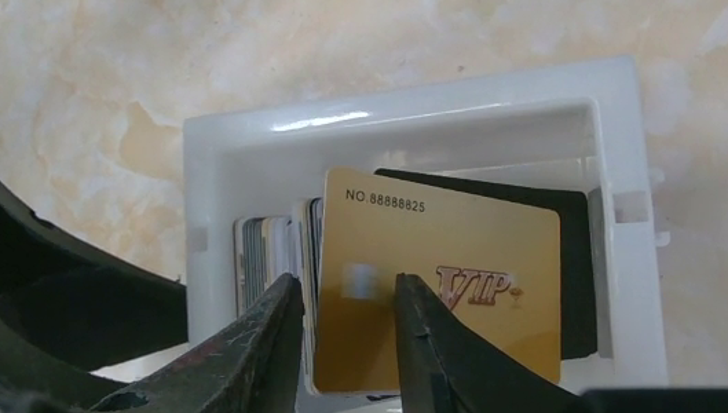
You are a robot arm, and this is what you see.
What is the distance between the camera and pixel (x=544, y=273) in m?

approx. 0.170 m

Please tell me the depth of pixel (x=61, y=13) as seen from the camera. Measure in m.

approx. 0.293 m

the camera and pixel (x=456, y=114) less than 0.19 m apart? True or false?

true

